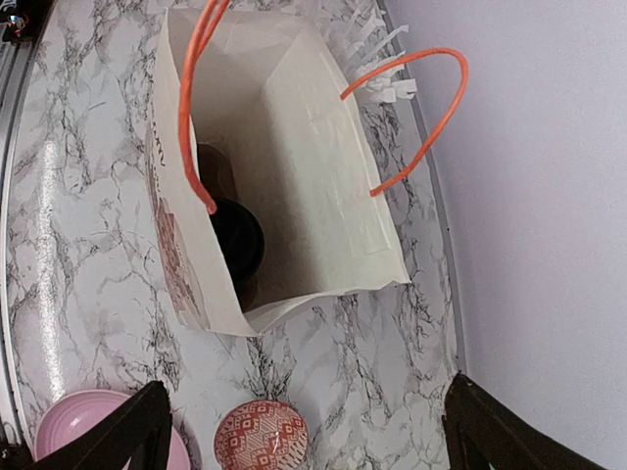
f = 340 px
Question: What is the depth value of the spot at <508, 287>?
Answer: I'd estimate 50.8 cm.

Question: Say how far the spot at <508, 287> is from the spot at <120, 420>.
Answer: The distance is about 59.6 cm.

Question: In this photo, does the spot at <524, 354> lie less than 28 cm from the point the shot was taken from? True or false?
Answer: False.

